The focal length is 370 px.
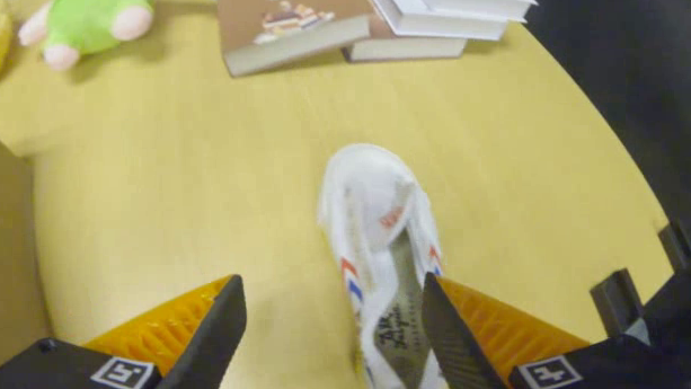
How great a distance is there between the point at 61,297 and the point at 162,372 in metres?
0.24

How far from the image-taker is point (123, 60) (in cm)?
34.4

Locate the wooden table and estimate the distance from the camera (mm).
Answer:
(179, 176), 303 mm

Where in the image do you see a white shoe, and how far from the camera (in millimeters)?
[381,254], 234 millimeters

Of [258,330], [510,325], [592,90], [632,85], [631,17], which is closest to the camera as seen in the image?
[510,325]

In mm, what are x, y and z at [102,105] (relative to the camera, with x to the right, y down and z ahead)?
(-254, -96, 314)

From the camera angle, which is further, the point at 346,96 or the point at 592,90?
the point at 592,90

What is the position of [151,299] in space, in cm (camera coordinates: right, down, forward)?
(-15.0, 10.0, 25.3)

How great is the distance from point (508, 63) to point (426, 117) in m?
0.21

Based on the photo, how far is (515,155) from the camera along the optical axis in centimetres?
38.8

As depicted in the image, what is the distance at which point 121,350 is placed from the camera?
0.09 metres

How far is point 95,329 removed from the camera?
228 millimetres

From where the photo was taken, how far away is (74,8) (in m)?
0.26

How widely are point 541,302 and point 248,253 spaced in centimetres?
27.2

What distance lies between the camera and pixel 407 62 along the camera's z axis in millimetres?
427

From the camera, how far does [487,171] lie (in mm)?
369

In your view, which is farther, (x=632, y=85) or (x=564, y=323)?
(x=632, y=85)

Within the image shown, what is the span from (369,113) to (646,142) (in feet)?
2.56

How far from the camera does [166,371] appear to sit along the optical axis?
0.08m

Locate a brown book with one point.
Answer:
(286, 3)
